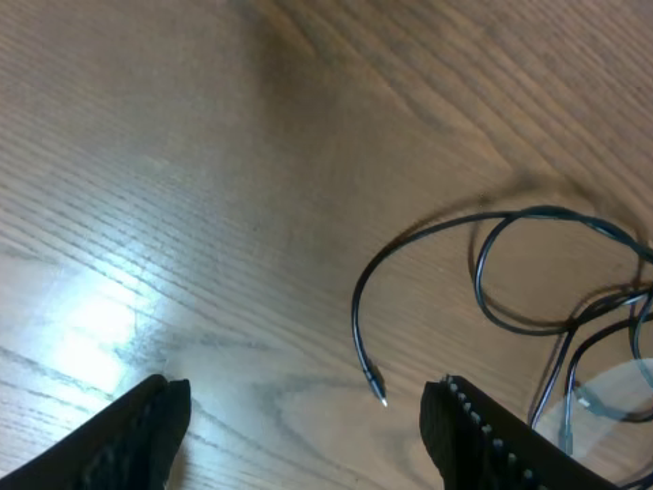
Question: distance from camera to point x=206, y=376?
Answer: 299 mm.

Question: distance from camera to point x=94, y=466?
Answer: 64 mm.

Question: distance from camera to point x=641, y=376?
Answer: 394 mm.

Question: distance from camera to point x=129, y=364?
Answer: 284 mm.

